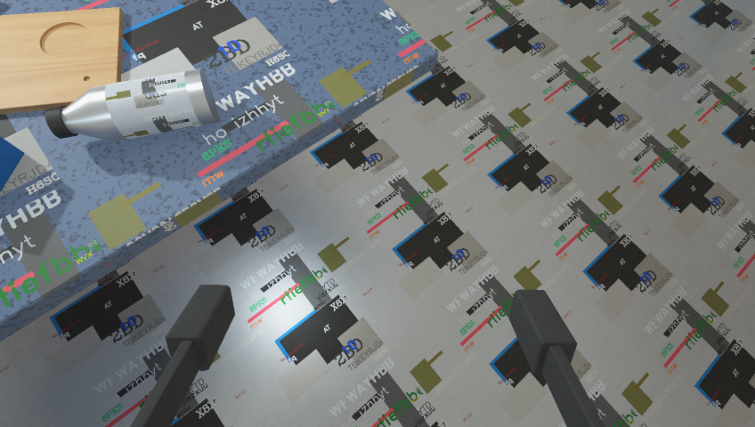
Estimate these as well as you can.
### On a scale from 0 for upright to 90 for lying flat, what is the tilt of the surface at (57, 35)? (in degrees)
90

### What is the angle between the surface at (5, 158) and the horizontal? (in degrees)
90

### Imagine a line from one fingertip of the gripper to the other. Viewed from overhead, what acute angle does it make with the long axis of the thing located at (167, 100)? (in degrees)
17

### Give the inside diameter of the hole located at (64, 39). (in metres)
0.052

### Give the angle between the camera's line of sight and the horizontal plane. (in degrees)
68

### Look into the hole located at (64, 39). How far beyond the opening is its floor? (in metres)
0.003

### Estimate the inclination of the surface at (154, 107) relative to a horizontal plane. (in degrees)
43

